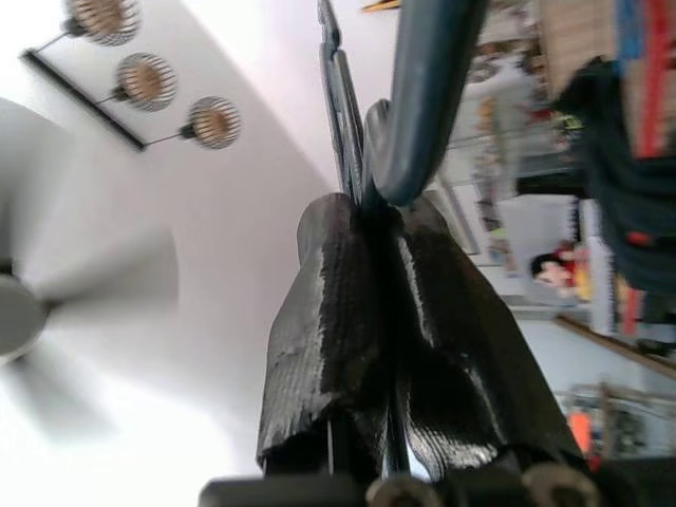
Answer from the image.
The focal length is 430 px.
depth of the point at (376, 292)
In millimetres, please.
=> 64 millimetres
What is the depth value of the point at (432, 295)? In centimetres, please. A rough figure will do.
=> 6 centimetres
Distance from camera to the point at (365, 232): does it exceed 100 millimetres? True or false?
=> false
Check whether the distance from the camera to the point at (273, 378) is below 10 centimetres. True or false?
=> true
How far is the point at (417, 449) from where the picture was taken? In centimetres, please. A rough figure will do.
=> 6 centimetres
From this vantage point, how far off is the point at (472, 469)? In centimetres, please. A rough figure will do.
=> 6 centimetres
